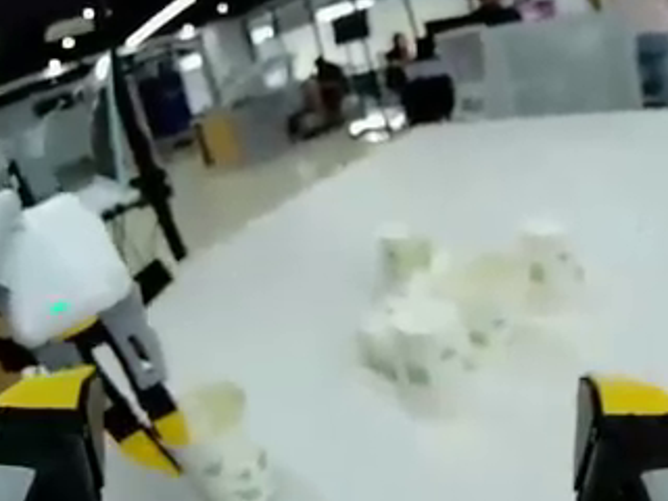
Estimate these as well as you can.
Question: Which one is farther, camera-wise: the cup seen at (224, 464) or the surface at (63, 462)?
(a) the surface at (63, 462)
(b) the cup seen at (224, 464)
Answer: b

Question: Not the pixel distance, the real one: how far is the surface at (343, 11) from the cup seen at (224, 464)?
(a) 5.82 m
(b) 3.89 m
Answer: a

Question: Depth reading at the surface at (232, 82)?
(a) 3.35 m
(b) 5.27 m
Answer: b

